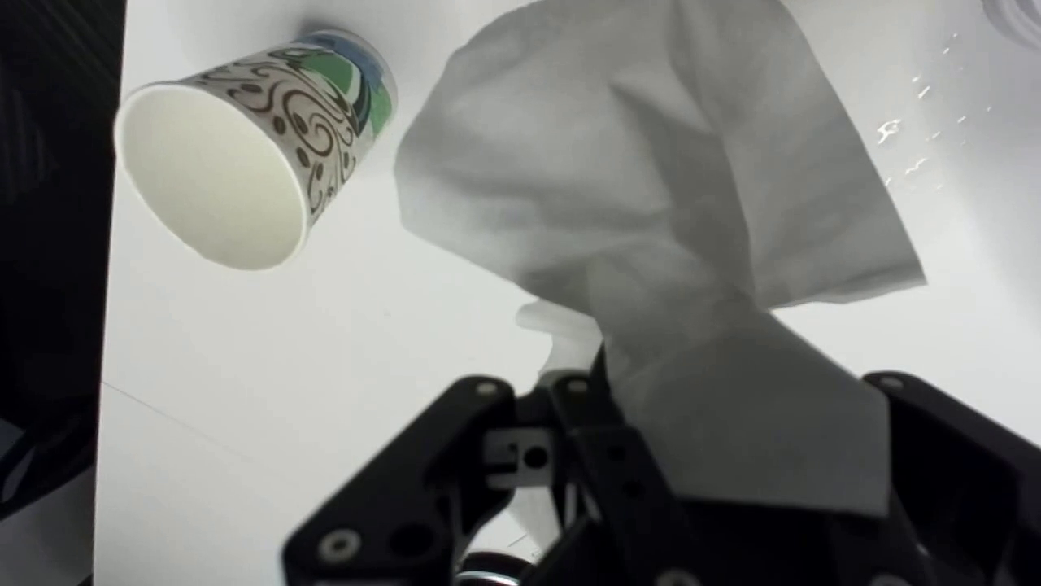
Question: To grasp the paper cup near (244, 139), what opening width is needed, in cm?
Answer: approx. 8.0 cm

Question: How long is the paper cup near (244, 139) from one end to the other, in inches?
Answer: approx. 4.5 in

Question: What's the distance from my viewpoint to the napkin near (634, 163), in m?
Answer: approx. 0.143 m

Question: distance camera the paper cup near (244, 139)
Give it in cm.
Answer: approx. 23.5 cm

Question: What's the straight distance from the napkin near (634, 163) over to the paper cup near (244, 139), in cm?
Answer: approx. 16.8 cm

